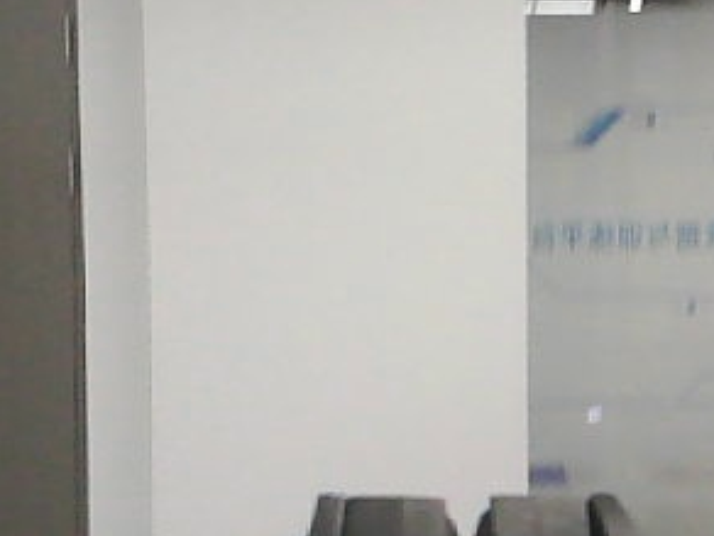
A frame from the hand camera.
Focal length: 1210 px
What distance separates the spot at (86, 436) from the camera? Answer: 3.59m
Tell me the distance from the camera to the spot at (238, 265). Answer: 3.32m
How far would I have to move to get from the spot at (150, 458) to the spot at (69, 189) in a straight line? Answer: 0.81m
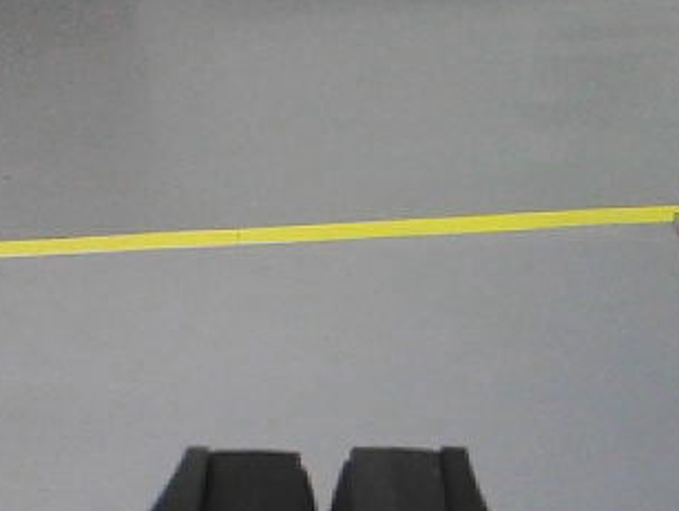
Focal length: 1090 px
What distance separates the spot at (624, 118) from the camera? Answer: 2.22m
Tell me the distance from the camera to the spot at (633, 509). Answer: 1.31m
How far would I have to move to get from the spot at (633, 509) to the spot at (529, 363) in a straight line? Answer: 0.30m
